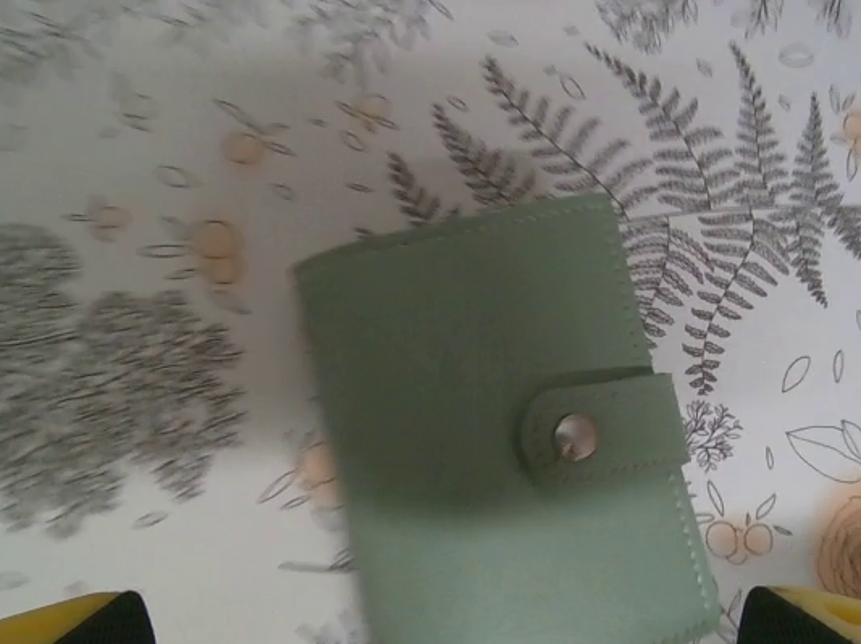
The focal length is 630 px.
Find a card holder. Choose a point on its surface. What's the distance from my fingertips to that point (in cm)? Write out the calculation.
Where the fingertips would meet: pixel (444, 618), depth ≈ 9.4 cm
Card holder: pixel (501, 462), depth ≈ 13.7 cm
Ahead = object depth − fingertip depth = 13.7 − 9.4 = 4.3 cm
Right of the fingertips ≈ 1.3 cm
Down from the fingertips ≈ -1.8 cm
Total distance = √(ahead² + right² + down²) = √(4.3² + 1.3² + (-1.8)²) = 4.8 cm
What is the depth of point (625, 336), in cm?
14.5
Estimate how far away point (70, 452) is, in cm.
14.3
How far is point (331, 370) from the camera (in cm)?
13.9
